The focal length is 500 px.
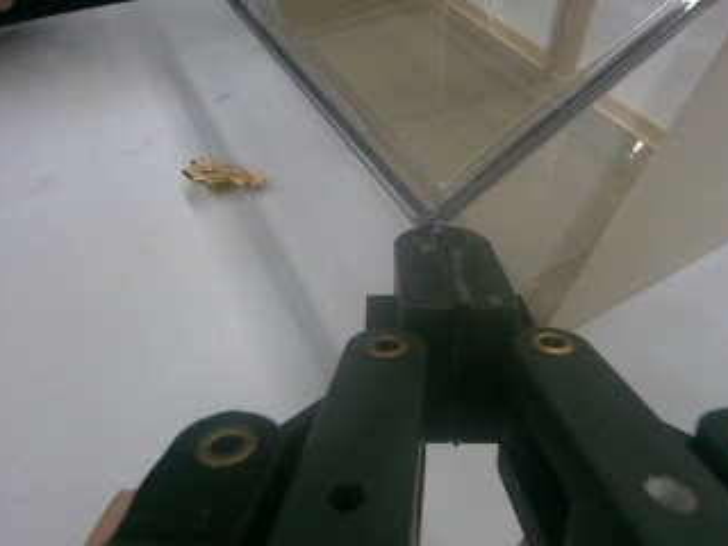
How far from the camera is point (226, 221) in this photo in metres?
0.222

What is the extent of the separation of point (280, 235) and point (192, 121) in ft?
0.342

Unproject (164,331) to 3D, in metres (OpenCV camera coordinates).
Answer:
(-0.072, 0.021, 0.187)

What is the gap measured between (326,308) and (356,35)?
215mm

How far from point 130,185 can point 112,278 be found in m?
0.058

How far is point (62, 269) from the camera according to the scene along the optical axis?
0.210 meters

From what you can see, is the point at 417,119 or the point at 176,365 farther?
the point at 417,119

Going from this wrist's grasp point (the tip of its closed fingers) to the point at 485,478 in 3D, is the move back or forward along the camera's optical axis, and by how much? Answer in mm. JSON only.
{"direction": "forward", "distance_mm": 33}

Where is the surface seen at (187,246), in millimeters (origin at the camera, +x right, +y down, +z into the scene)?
(-73, -11, 213)

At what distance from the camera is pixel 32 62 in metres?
0.323

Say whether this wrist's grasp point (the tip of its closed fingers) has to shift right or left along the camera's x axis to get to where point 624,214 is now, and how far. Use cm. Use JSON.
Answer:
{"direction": "right", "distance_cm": 5.6}

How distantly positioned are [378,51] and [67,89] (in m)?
0.184

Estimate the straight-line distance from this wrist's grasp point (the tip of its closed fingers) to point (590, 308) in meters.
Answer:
0.085

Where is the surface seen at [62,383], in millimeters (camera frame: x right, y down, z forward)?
(-102, 38, 176)

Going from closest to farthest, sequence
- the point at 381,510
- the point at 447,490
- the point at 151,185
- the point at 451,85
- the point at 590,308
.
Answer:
the point at 381,510 → the point at 447,490 → the point at 590,308 → the point at 151,185 → the point at 451,85

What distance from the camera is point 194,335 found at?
0.185 m

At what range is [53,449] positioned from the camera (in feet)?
0.529

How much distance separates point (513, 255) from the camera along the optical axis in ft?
0.638

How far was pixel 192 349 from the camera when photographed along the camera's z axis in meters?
0.181

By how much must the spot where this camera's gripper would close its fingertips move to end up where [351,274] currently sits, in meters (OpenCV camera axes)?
(-0.022, -0.006, 0.086)

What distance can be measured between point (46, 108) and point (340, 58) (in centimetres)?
16.8

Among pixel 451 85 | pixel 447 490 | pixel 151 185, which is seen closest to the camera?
pixel 447 490

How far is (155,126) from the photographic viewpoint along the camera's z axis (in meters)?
0.271

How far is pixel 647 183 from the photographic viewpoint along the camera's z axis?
0.128 metres

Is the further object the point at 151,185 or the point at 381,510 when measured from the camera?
the point at 151,185

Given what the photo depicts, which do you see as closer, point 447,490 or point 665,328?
point 447,490

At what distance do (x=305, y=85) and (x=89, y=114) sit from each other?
0.197 metres
